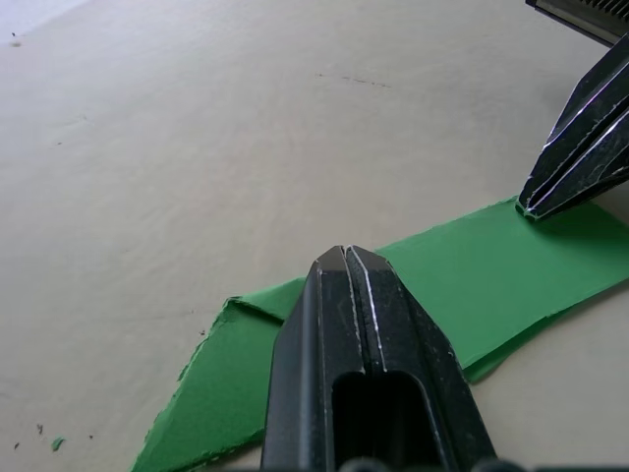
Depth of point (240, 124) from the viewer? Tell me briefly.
The depth at point (240, 124) is 14 centimeters.
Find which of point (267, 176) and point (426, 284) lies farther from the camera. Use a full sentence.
Of point (267, 176) and point (426, 284), the more distant from the viewpoint is point (267, 176).
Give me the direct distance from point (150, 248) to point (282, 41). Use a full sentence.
The segment joining point (150, 248) and point (282, 41) has a length of 12 centimeters.
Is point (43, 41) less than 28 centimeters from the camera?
yes
